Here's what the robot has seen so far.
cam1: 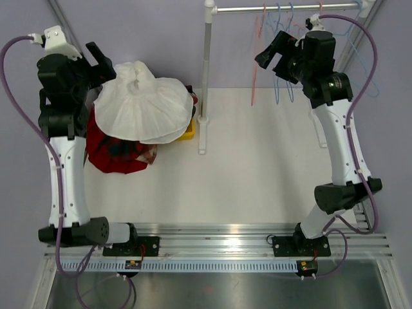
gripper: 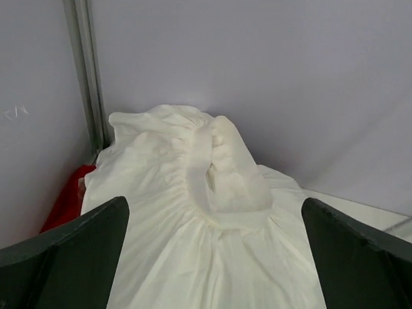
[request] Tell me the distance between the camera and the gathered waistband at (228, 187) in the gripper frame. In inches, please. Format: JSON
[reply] {"estimate_in": 18.9}
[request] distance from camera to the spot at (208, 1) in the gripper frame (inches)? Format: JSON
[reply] {"estimate_in": 17.4}
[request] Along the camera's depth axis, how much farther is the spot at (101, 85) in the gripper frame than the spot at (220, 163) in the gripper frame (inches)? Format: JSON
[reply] {"estimate_in": 4.0}
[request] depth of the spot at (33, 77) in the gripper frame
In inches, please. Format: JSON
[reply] {"estimate_in": 17.0}
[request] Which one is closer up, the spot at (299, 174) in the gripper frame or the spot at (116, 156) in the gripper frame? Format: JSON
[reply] {"estimate": "spot at (116, 156) in the gripper frame"}
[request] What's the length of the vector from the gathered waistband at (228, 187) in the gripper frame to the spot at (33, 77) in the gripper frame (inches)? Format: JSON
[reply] {"estimate_in": 12.7}
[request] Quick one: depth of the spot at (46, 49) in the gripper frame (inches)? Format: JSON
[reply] {"estimate_in": 17.5}
